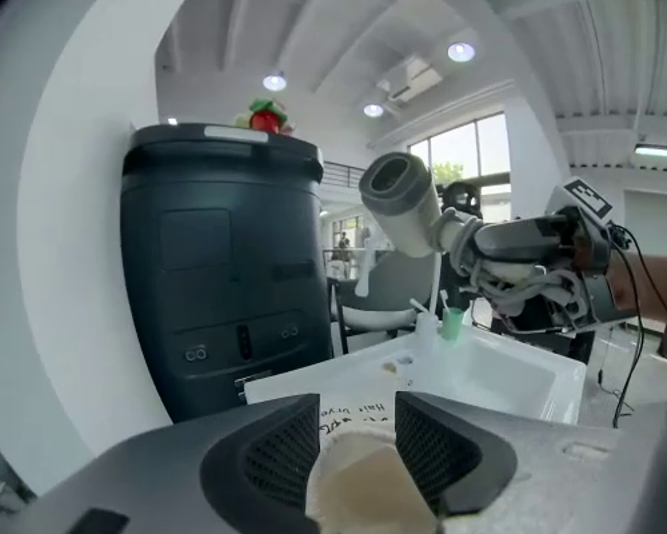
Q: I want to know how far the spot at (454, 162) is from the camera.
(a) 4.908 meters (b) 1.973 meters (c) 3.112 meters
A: a
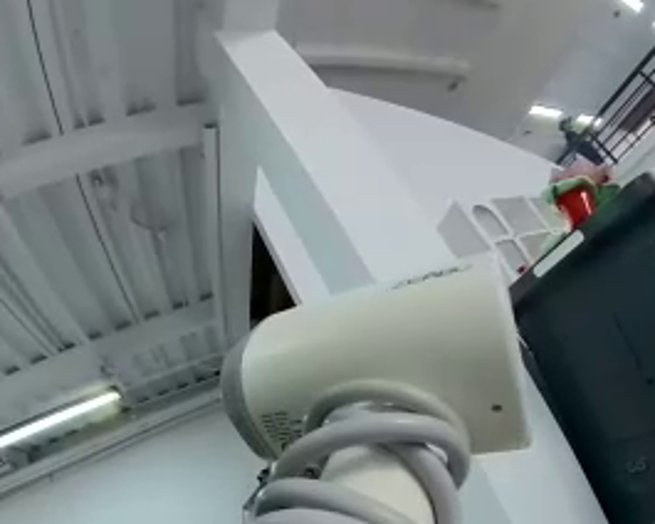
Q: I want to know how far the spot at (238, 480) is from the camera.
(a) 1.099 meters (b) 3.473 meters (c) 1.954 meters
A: b
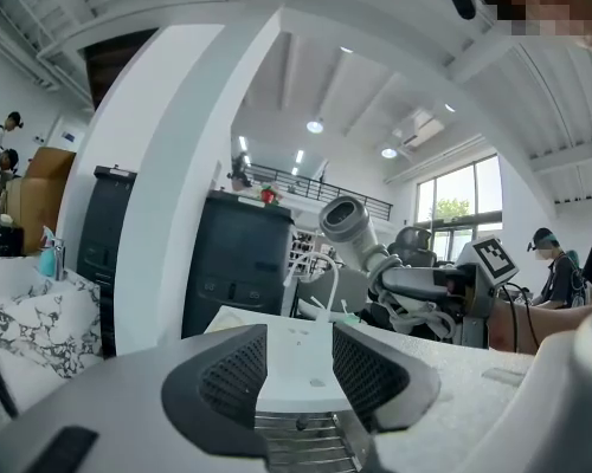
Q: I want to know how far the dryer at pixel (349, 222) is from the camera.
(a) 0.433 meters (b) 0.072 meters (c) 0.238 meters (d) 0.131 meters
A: c
